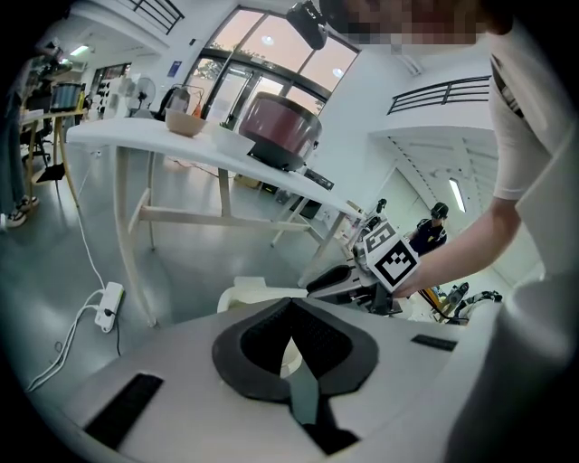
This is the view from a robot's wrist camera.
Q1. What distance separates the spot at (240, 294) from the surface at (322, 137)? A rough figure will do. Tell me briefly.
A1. Approximately 3.4 m.

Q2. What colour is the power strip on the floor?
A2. White.

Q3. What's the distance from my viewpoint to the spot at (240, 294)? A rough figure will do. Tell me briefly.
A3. 0.4 m or so.

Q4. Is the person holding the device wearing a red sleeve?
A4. No, the person's sleeve is white.

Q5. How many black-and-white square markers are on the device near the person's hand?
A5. Two.

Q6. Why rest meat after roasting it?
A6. Resting lets the juices settle back into the meat so it stays moist when cut.

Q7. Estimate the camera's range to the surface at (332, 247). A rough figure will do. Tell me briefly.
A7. 2.3 m from the camera.

